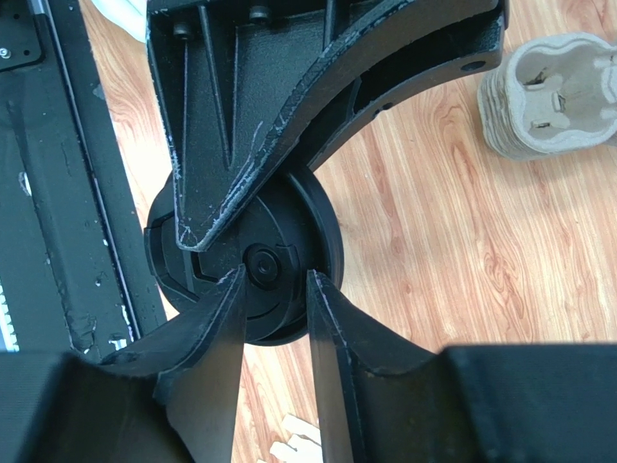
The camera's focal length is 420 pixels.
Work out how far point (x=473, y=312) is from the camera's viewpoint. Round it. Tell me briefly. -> Roughly 19 in.
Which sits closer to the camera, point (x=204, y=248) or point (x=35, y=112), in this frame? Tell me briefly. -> Point (x=204, y=248).
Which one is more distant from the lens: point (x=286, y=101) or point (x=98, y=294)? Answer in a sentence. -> Point (x=98, y=294) is the farther one.
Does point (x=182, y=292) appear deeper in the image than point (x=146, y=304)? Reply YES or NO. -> NO
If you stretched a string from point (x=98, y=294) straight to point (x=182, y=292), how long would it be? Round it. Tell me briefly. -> Looks like 12 in.
